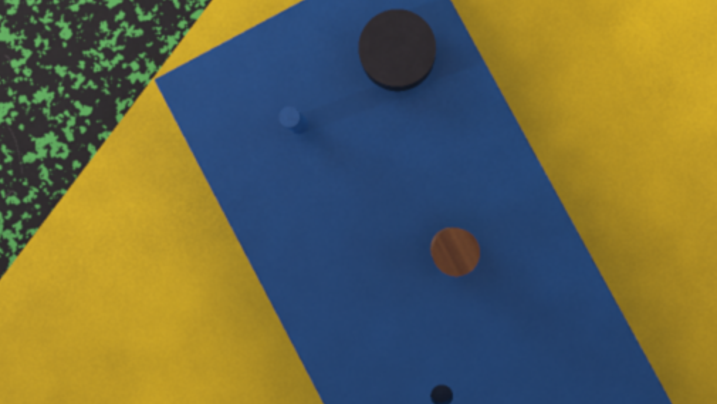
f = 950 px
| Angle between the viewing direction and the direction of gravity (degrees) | 3° |
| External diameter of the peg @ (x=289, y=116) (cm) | 0.5 cm |
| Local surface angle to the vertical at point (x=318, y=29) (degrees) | 90° |
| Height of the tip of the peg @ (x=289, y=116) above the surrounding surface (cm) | 2.0 cm |
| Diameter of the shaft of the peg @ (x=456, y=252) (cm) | 1.2 cm |
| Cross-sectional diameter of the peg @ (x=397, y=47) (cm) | 2.0 cm |
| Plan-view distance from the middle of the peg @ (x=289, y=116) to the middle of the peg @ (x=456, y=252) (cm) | 5.3 cm |
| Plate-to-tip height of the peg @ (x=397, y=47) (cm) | 1.0 cm |
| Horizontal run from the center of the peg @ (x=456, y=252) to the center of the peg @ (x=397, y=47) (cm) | 5.4 cm |
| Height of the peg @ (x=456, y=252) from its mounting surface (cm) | 2.3 cm |
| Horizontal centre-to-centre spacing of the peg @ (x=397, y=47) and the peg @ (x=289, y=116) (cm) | 3.3 cm |
